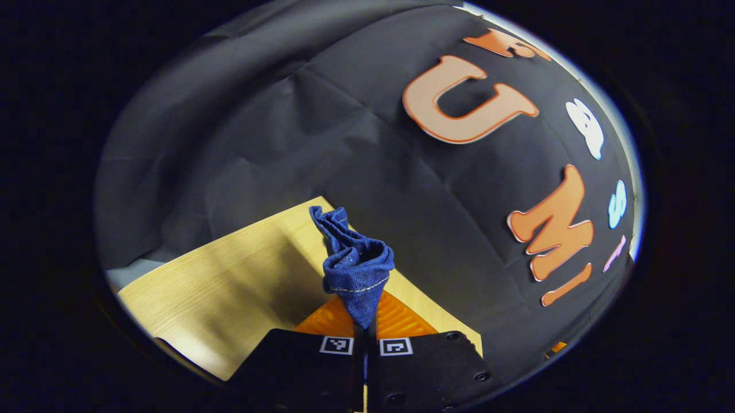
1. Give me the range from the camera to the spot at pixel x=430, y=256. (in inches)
22.9 in
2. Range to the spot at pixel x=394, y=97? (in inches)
16.7 in
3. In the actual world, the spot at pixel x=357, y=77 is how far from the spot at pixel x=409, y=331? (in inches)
23.4 in
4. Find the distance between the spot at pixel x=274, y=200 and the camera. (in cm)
62.5 cm
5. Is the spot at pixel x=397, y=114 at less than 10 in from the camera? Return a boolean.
False
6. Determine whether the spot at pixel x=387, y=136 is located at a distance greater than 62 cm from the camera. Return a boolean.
False
